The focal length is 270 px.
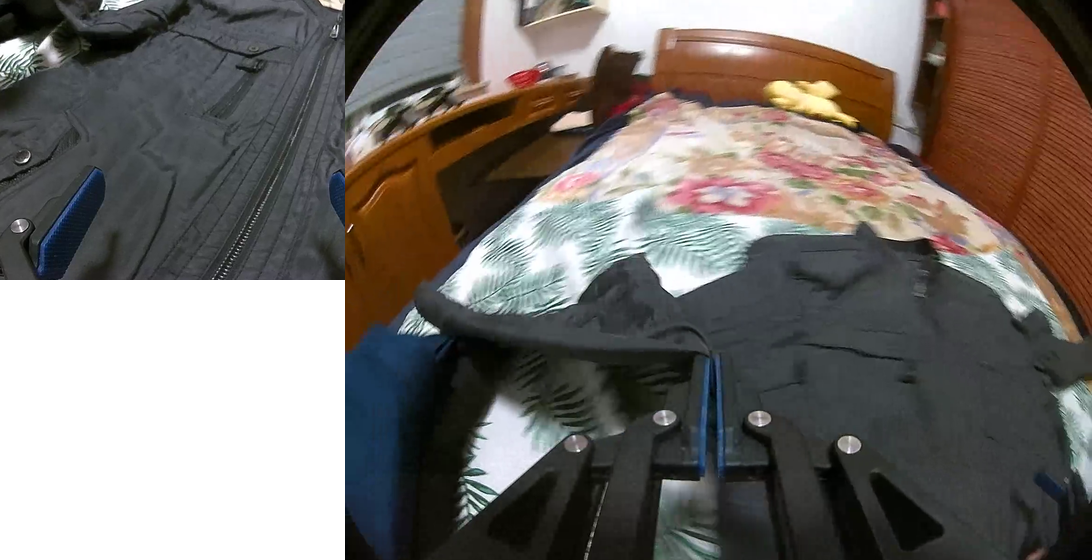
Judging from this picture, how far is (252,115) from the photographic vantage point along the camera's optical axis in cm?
21.9

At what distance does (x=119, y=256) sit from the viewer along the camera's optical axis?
0.426ft

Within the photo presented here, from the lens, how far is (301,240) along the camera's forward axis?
130 mm

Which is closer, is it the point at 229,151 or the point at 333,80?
the point at 229,151

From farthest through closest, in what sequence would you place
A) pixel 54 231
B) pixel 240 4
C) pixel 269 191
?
pixel 240 4
pixel 269 191
pixel 54 231

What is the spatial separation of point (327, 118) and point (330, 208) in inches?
3.72

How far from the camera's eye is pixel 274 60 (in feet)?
0.911

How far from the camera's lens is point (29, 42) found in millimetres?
378

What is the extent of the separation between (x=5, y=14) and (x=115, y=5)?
0.703 ft

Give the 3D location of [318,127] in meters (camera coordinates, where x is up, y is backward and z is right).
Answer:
(0.007, -0.196, 0.117)

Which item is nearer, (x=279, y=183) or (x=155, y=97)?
(x=279, y=183)

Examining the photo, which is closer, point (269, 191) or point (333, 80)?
point (269, 191)

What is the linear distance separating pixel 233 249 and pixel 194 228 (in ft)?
0.078

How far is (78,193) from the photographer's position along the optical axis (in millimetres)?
100

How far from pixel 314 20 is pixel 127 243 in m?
0.381

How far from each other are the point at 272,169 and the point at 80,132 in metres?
0.146

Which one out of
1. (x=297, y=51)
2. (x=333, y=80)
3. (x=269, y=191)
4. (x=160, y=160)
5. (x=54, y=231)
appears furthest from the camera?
(x=297, y=51)

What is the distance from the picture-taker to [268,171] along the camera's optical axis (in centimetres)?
17.3

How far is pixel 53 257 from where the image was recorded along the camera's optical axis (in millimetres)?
75

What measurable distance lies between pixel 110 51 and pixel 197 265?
26.4 centimetres

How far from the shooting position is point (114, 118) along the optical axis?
0.223m

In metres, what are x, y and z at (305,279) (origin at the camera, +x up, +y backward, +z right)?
(-0.073, -0.111, 0.061)

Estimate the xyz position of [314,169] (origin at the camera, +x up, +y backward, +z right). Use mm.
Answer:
(-23, -167, 95)
